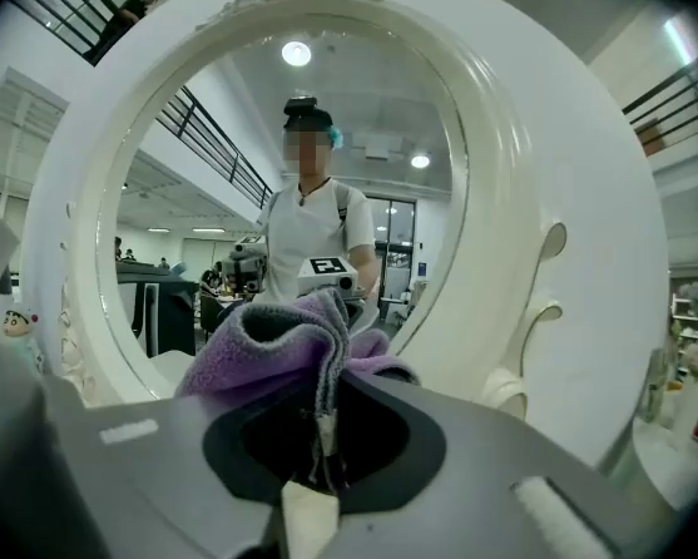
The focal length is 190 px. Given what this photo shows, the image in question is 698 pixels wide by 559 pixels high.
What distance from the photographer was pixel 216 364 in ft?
0.233

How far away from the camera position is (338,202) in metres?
0.631

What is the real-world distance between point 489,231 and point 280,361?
158mm

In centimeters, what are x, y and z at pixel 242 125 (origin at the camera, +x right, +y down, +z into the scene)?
(-224.5, -337.7, 307.4)

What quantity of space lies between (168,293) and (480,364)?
1051mm

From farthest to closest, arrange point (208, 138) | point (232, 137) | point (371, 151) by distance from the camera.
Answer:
point (371, 151) → point (232, 137) → point (208, 138)

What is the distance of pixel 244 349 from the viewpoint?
0.075 meters

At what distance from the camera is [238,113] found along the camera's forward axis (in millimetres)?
2808

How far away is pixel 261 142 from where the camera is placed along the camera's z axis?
396.1cm

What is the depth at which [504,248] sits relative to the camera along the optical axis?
0.113 meters

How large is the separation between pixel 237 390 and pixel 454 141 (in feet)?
0.818

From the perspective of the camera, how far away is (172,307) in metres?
0.674

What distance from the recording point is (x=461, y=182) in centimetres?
14.1

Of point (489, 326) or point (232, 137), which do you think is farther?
point (232, 137)

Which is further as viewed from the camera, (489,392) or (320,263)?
(320,263)

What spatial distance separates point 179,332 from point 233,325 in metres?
1.061

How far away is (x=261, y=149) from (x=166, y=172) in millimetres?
2903

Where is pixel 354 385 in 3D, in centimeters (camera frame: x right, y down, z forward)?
(0.3, 4.9, 8.2)

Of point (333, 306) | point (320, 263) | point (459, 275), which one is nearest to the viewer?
point (333, 306)

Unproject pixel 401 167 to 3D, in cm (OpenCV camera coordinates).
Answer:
(171.7, -354.0, 546.5)

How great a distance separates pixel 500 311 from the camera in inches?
4.37

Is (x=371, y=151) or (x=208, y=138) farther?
(x=371, y=151)

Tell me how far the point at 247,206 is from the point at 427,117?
4.927m
